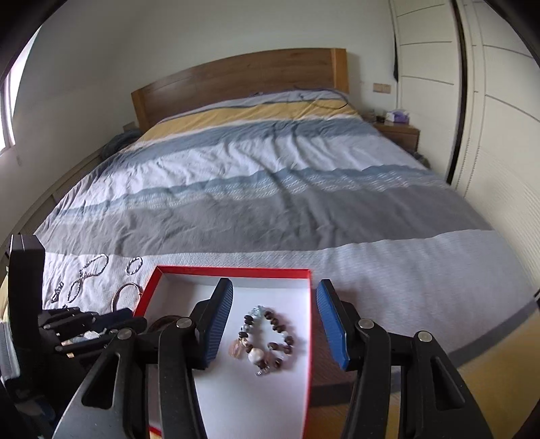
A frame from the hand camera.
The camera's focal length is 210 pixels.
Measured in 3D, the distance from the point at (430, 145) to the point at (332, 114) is 77.8 centimeters.
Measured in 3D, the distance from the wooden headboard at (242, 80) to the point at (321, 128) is 95.4 centimeters.
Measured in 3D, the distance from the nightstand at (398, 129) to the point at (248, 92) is 116.0 centimeters.
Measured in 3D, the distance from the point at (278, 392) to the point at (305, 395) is 2.6 centimeters.
